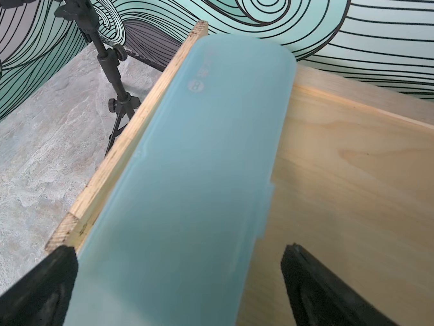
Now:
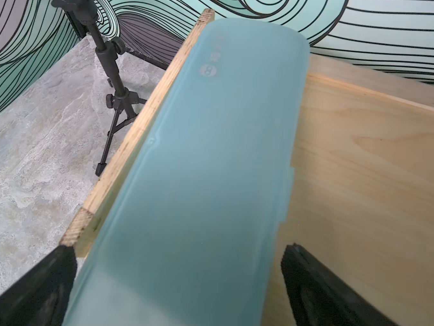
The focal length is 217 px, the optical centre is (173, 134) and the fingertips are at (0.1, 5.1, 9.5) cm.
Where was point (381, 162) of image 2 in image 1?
[365, 176]
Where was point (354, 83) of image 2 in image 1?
[343, 96]
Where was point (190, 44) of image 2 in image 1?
[182, 55]
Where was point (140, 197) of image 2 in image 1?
[128, 205]
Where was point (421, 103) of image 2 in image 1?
[410, 118]
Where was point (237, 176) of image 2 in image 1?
[222, 187]
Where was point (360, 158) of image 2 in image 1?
[343, 171]
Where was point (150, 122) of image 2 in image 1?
[138, 132]
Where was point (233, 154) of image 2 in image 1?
[220, 165]
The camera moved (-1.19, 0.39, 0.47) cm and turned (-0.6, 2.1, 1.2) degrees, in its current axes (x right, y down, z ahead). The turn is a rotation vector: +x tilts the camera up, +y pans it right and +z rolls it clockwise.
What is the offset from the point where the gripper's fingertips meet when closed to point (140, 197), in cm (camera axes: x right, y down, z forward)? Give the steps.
In image 1: (128, 205)
Lens distortion: small
With the camera's turn undone = (128, 205) rotated by (0.6, -2.1, -1.2) degrees = (121, 204)
Disparity in x = 121 − 140 = -19 px
Pixels from centre = 121 − 173 = -52 px
Depth = (focal length × move right − pixels from centre × move ahead) / disparity = (217 × (-1.19) − (-52) × 0.47) / (-19) = (-258.23 − (-24.44)) / (-19) = -233.79 / (-19) = 12.3 cm
Right of the camera ≈ -1.9 cm
Down from the camera ≈ 3.4 cm
Offset = (right, down, depth) − fingertips = (-1.9, 3.4, 12.3) − (0.1, 5.1, 9.5) = (-2.0, -1.7, 2.8) cm
Is that point where the fingertips would close? no
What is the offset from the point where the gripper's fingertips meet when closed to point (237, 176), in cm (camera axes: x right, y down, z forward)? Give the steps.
In image 1: (222, 187)
Lens distortion: small
With the camera's turn undone = (222, 187) rotated by (0.6, -2.1, -1.2) degrees = (215, 183)
Disparity in x = 215 − 237 = -22 px
Pixels from centre = 215 − 173 = 42 px
Depth = (focal length × move right − pixels from centre × move ahead) / disparity = (217 × (-1.19) − 42 × 0.47) / (-22) = (-258.23 − 19.74) / (-22) = -277.97 / (-22) = 12.6 cm
Right of the camera = (x − centre x) × depth / focal length = (237 − 173) × 12.6 / 217 = 3.7 cm
Down from the camera = (y − centre y) × depth / focal length = (176 − 134) × 12.6 / 217 = 2.4 cm
Offset = (right, down, depth) − fingertips = (3.7, 2.4, 12.6) − (0.1, 5.1, 9.5) = (3.6, -2.7, 3.1) cm
Is that point where the fingertips would close? no
